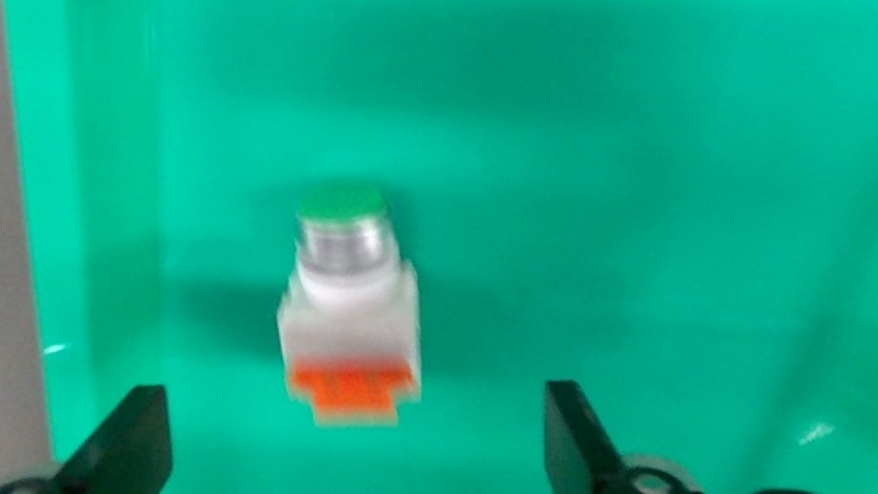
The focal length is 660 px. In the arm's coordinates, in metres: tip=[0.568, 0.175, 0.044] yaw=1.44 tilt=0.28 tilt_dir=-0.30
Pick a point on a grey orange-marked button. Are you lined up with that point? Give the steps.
Grey orange-marked button: pixel (349, 300)
Going straight down, the gripper lands at: (366, 377)
Offset right in the image ≈ -0.004 m
Offset up in the image ≈ 0.024 m
Image right, in the arm's axes = (cos(yaw), sin(yaw)) = (cos(1.44), sin(1.44)) = (0.130, 0.991)
Image up, in the arm's axes = (-sin(yaw), cos(yaw)) = (-0.991, 0.130)
Move = offset right · image right + offset up · image up = -0.004 · (0.130, 0.991) + 0.024 · (-0.991, 0.130) = (-0.024, -0.001) m
New position = tip + move = (0.568, 0.175) + (-0.024, -0.001) = (0.544, 0.174) m
Length of the move = √((-0.024)² + (-0.001)²) = 0.024 m
Lined up (within 0.02 m)? 0.024 ≥ 0.02, so no
